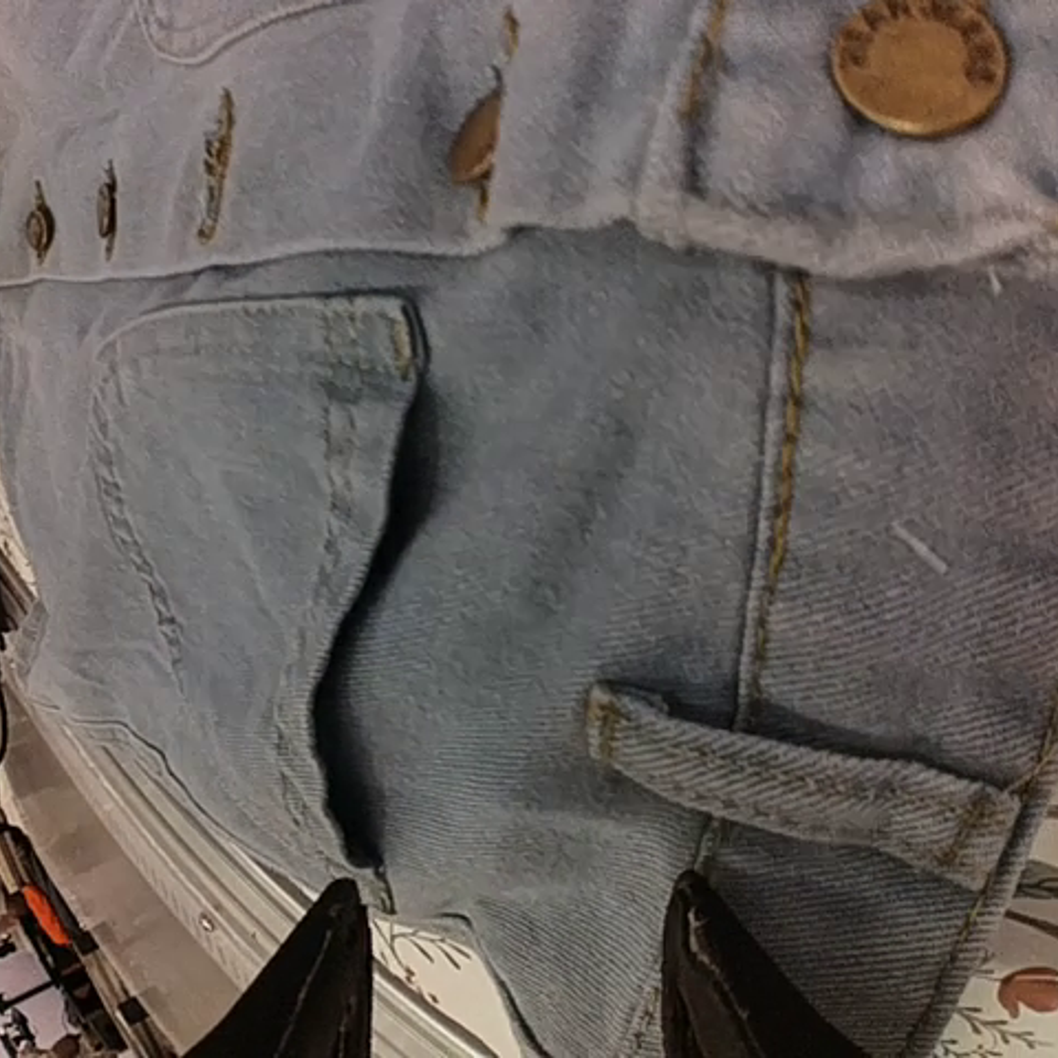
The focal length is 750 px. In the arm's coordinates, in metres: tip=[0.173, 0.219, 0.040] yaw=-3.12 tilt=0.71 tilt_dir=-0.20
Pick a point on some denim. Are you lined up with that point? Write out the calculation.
Denim: pixel (611, 523)
Spot straight below the gripper: (591, 841)
Offset right in the picture: about 0.000 m
Offset up in the picture: about 0.050 m
Picture right, in the arm's axes = (cos(yaw), sin(yaw)) = (cos(-3.12), sin(-3.12)) = (-1.000, -0.022)
Picture up, in the arm's axes = (-sin(yaw), cos(yaw)) = (0.022, -1.000)
Move = offset right * picture right + offset up * picture up = 0.000 * (-1.000, -0.022) + 0.050 * (0.022, -1.000) = (0.001, -0.050) m
New position = tip + move = (0.173, 0.219) + (0.001, -0.050) = (0.174, 0.169) m
Distance to move = sqrt(0.001^2 + (-0.050)^2) = 0.050 m
Lined up (within 0.02 m)? 0.050 >= 0.02, so no
